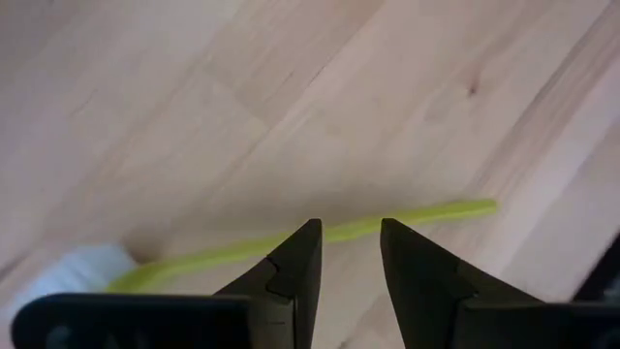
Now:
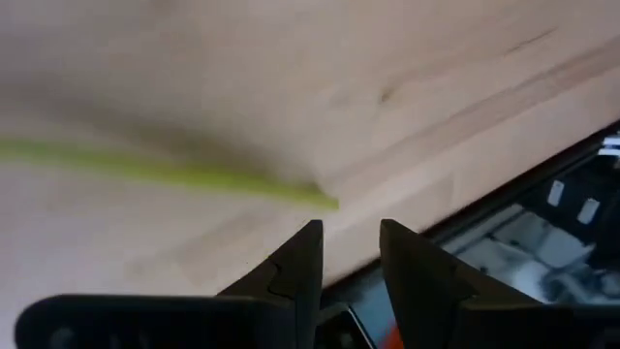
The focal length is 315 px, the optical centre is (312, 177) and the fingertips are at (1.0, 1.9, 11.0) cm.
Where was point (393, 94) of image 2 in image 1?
[480, 81]
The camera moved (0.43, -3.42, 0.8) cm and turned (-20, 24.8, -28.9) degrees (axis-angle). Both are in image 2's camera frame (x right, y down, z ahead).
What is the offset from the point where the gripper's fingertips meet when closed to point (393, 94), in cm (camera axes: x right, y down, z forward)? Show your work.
Match in image 1: (480, 81)
Lens distortion: small
Corrected for the turn = (480, 81) rotated by (20, -24.8, 28.9) degrees = (395, 36)
Shift in y = 36 − 94 = -58 px
Pixels from centre = 36 − 177 = -141 px
Depth = (focal length × move down − pixels from centre × move ahead) ÷ shift = (315 × (-3.42) − (-141) × 0.8) ÷ (-58) = (-1077.3 − (-112.8)) ÷ (-58) = -964.5 ÷ (-58) = 16.6 cm
Right of the camera = (x − centre x) × depth ÷ focal length = (393 − 312) × 16.6 ÷ 315 = 4.3 cm
Down from the camera = (y − centre y) × depth ÷ focal length = (94 − 177) × 16.6 ÷ 315 = -4.4 cm
From the fingertips = (right, down, depth) − fingertips = (4.3, -4.4, 16.6) − (1.0, 1.9, 11.0) = (3.3, -6.3, 5.6) cm
Would closing now pinch that exact spot? no
